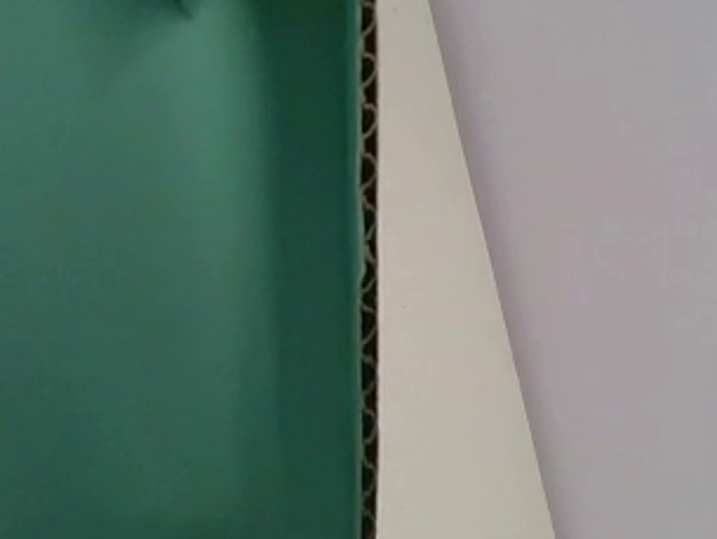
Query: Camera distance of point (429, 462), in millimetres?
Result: About 364 mm.
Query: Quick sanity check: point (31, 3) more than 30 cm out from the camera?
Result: No.
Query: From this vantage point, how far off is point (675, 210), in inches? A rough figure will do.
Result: About 17 in.
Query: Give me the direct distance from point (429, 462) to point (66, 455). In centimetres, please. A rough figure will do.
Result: About 23 cm.
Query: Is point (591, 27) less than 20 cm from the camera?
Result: No.
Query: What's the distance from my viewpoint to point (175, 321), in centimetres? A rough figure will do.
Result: About 15 cm.
